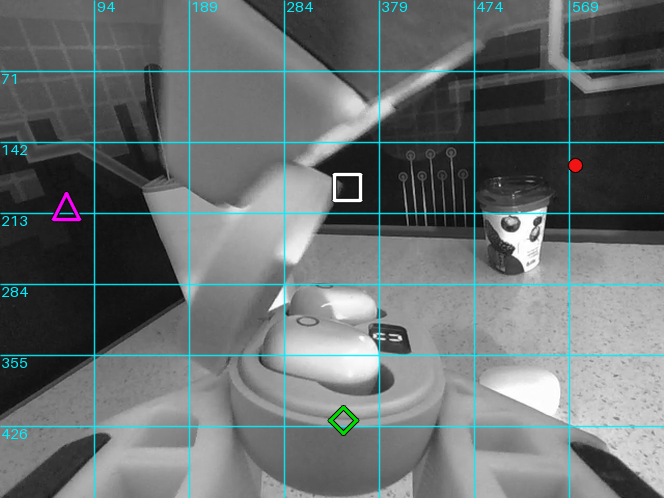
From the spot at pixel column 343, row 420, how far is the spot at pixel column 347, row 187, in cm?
It's about 78.2 centimeters.
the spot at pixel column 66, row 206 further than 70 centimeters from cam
no
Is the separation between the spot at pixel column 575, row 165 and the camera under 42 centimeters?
no
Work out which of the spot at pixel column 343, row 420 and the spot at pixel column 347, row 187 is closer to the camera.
That would be the spot at pixel column 343, row 420.
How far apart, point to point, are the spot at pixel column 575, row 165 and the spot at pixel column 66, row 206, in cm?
My estimate is 71.8 centimeters.
